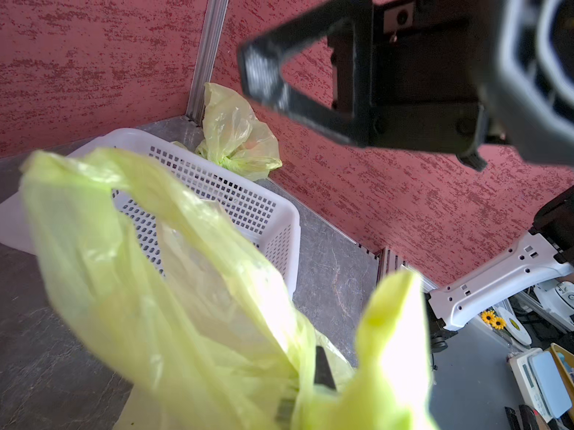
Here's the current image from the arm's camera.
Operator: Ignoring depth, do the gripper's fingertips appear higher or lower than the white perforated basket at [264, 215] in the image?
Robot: lower
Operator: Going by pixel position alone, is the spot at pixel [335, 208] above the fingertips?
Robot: yes
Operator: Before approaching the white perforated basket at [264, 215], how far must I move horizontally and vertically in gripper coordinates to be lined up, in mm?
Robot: 96 mm left / 145 mm down
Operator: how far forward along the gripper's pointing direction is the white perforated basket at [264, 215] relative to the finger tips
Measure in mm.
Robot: 414 mm
